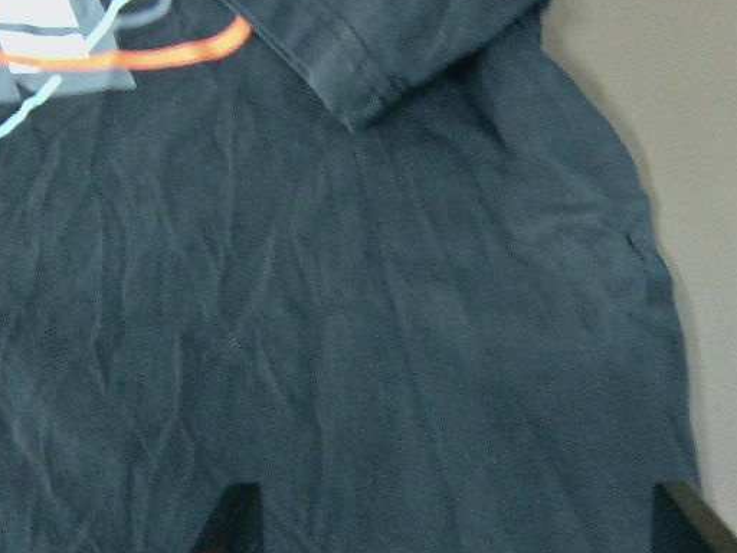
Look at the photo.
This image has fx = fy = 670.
Q: Determine whether pixel (x=85, y=133) or pixel (x=553, y=493) is closer to the camera.
A. pixel (x=553, y=493)
B. pixel (x=85, y=133)
A: A
Q: What is the depth value of pixel (x=362, y=100)?
A. 0.510 m
B. 0.107 m
C. 0.234 m
A: C
Q: Find the depth of pixel (x=477, y=287).
A. 0.238 m
B. 0.117 m
A: A
Q: How much distance separates the camera from pixel (x=484, y=316)?
A. 0.071 m
B. 0.129 m
C. 0.234 m
A: C
Q: Tell me the distance from the viewpoint to pixel (x=330, y=457).
A. 0.108 m
B. 0.227 m
A: B
Q: Measure how far pixel (x=330, y=457) and pixel (x=484, y=316) are from each other.
A. 0.072 m
B. 0.105 m
A: A
Q: How far back from the lens is pixel (x=301, y=307)?
A. 0.239 m
B. 0.115 m
A: A
